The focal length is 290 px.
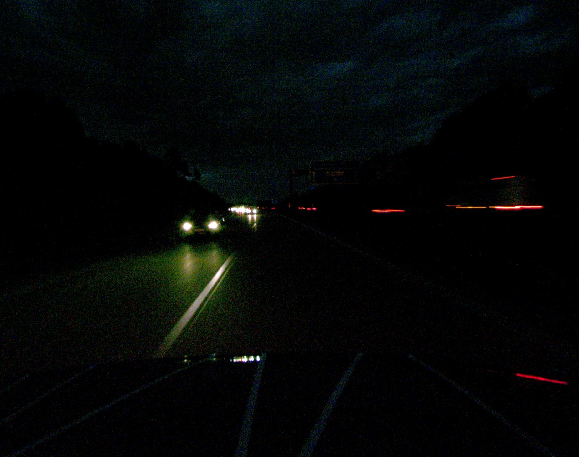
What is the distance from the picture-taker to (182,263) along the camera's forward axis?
8.72m

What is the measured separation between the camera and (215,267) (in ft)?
26.3

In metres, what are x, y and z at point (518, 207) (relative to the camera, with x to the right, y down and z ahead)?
(20.50, -1.98, 27.75)

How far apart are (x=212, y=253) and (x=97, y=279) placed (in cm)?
423

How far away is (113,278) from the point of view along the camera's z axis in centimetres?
699

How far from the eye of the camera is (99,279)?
6873 millimetres

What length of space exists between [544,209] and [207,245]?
30.7m

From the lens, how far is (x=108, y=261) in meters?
9.48

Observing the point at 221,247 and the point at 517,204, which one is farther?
the point at 517,204

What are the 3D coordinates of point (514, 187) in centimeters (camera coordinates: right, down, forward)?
(2045, -382, 2792)

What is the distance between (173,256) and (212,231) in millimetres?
4457

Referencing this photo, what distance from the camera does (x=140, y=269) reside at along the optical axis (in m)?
7.89

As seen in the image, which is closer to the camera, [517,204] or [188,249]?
[188,249]

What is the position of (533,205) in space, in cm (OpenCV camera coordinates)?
(2141, -216, 2725)

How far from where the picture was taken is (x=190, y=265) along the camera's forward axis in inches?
330

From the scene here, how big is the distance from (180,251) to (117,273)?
3.86 meters

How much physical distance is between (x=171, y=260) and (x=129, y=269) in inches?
58.4

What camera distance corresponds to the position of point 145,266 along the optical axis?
8270mm

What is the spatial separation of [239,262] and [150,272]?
2.51 meters

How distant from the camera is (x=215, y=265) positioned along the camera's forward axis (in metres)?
8.32
